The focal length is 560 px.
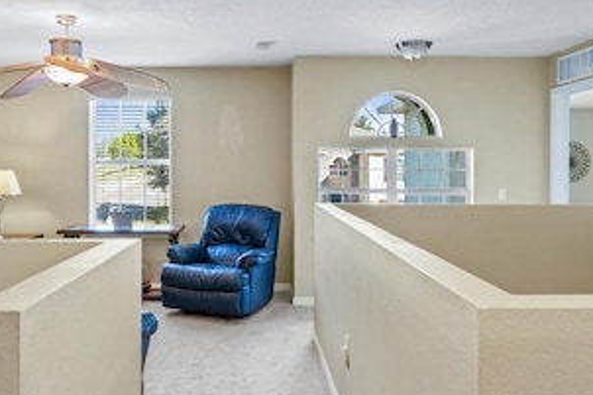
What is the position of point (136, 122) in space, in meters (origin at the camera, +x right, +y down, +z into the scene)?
(-1.87, -0.88, 6.34)

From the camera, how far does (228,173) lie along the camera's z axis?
20.9ft

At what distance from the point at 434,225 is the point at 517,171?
6.68ft

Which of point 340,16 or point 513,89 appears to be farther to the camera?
point 513,89

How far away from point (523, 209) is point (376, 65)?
7.07ft

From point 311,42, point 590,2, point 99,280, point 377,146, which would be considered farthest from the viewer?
point 377,146

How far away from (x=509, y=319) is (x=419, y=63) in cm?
497

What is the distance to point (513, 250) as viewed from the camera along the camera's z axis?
14.6ft

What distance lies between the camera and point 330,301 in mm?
3679

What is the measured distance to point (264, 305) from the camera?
572 centimetres

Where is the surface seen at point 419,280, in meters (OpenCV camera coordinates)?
(0.35, 0.23, 1.65)

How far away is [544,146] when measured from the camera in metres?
5.91

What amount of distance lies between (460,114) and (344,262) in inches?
133

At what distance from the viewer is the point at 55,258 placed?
223 centimetres

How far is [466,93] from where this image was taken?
19.3 feet

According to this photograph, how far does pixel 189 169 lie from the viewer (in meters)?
6.34

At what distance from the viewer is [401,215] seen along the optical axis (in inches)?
171

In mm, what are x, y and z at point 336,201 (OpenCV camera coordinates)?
(407, 27, 5965)

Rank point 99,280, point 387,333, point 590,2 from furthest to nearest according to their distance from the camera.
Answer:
point 590,2, point 387,333, point 99,280

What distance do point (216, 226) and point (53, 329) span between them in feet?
14.9

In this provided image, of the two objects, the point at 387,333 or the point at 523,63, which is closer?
the point at 387,333

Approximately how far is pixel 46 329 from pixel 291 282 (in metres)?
5.16

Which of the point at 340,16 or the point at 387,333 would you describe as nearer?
the point at 387,333
